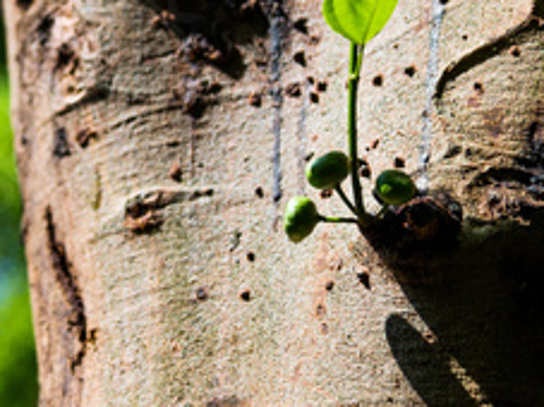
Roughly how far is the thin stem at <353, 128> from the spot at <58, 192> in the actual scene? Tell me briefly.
They're about 21 centimetres apart.
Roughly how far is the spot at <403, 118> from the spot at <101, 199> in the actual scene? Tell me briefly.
They're about 15 centimetres apart.
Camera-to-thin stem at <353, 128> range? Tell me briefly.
Depth: 59 centimetres.
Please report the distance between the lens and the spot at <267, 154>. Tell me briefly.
The spot at <267, 154> sits about 69 centimetres away.
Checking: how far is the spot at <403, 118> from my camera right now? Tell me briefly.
The depth is 65 centimetres.
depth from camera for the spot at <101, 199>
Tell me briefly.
Its depth is about 73 centimetres.
